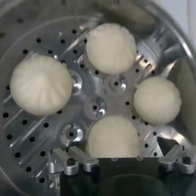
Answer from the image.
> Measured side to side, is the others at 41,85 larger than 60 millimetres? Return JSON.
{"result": true}
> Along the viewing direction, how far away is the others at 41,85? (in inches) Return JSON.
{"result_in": 7.9}
